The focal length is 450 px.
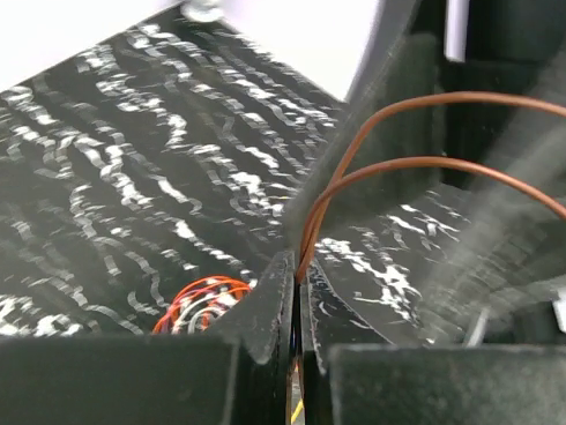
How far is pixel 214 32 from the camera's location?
835 mm

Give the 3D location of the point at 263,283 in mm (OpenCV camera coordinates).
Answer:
(-5, 18, 115)

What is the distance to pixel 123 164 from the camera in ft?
2.109

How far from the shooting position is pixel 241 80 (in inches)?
30.84

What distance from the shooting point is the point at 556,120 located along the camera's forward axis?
10.2 cm

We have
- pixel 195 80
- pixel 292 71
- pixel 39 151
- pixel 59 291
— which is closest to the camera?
pixel 59 291

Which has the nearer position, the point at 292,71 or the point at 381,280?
the point at 381,280

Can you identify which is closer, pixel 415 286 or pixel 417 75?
pixel 417 75

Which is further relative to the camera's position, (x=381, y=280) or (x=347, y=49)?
(x=347, y=49)

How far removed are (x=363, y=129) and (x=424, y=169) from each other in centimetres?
4.0

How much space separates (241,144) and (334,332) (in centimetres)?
64.3

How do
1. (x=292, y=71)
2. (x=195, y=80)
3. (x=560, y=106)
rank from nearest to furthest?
(x=560, y=106) → (x=195, y=80) → (x=292, y=71)

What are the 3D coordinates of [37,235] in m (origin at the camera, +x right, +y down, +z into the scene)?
(-0.299, 0.027, 0.563)

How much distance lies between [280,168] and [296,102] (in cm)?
15.3

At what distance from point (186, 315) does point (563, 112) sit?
502mm

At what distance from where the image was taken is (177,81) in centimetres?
75.0

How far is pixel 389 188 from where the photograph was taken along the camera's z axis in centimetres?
16.2

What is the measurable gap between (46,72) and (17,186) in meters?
0.213

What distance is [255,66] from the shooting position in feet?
2.664

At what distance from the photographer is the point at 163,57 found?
0.773 metres

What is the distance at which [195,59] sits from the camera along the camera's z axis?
0.787 m

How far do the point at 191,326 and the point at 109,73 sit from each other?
0.732 meters

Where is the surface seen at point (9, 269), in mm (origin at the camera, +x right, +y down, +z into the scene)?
(-316, 66, 535)
